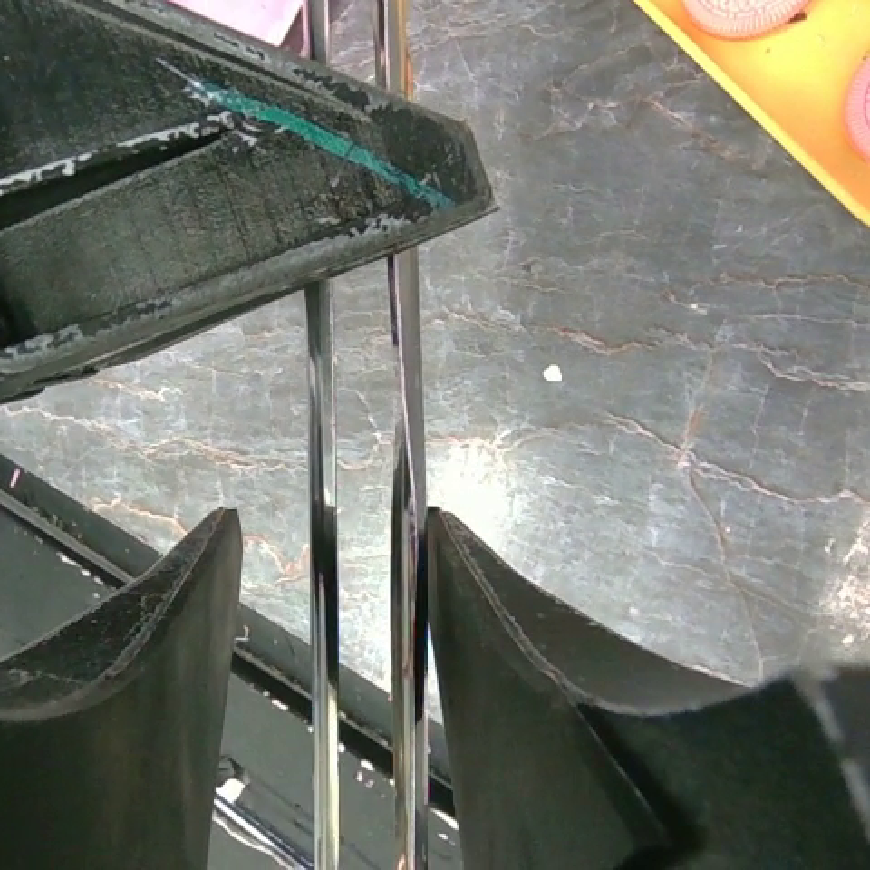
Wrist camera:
> Is the yellow tray at (783,71) less or more of a hazard to an arm working on the left side of the view than to one on the right?
a. more
b. less
b
> If the yellow tray at (783,71) were pushed directly toward the centre of the photo, which way would it move in the image, left or right?
a. left
b. right
a
